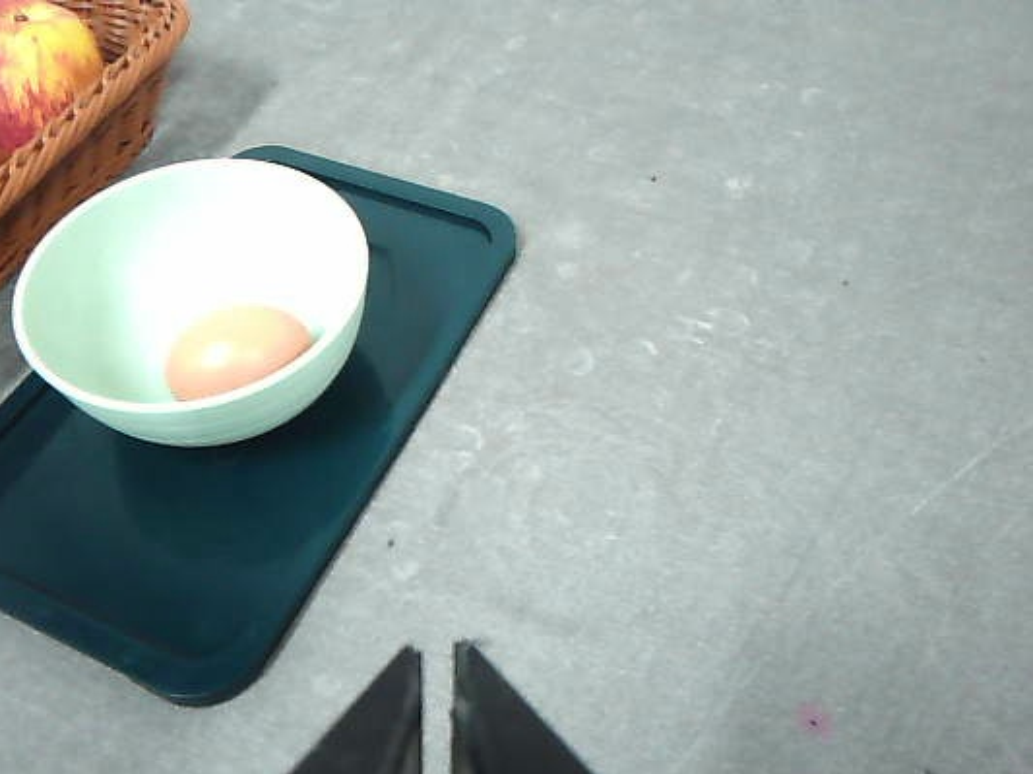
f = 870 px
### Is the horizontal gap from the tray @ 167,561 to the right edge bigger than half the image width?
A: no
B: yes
B: yes

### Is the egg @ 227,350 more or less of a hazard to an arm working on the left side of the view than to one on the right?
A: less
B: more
B: more

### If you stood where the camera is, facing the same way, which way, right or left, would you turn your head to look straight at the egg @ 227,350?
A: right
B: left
B: left

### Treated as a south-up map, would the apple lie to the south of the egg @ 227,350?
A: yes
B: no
A: yes

